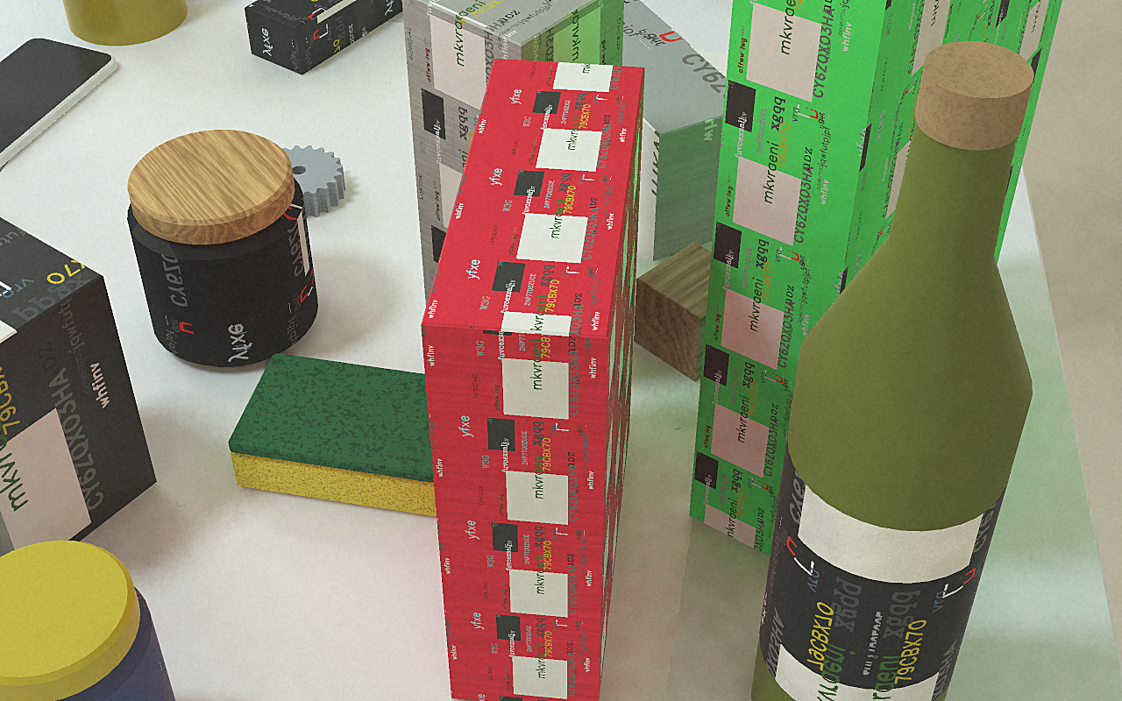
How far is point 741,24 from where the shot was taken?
0.526m

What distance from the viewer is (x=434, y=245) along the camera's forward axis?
738 millimetres

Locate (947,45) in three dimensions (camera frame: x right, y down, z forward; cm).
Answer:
(11.0, -8.7, 43.3)

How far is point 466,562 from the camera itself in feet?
1.857

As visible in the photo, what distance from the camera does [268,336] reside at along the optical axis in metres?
0.763

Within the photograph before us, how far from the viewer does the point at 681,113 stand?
31.40 inches

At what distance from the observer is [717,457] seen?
2.180 feet

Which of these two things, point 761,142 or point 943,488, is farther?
point 761,142

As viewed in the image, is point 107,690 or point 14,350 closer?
point 107,690

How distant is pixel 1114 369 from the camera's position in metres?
2.046

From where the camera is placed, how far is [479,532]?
1.816ft

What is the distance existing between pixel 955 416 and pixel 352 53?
631 mm

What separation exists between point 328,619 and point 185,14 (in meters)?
0.535

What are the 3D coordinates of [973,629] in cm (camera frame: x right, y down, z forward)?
(17.7, 12.0, 65.3)

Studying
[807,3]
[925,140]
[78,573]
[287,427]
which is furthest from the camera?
[287,427]

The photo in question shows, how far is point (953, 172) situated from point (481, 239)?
165 mm

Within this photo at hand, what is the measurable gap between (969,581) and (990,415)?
0.083 m

